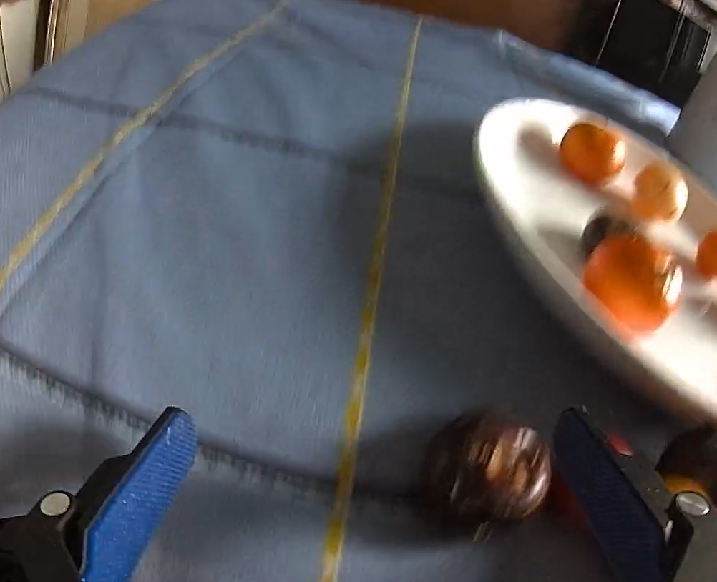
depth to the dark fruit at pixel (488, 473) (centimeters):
11.5
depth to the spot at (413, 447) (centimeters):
13.9
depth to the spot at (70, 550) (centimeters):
5.6
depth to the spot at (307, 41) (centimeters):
35.5
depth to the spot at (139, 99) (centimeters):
24.4
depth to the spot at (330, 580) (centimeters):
10.6
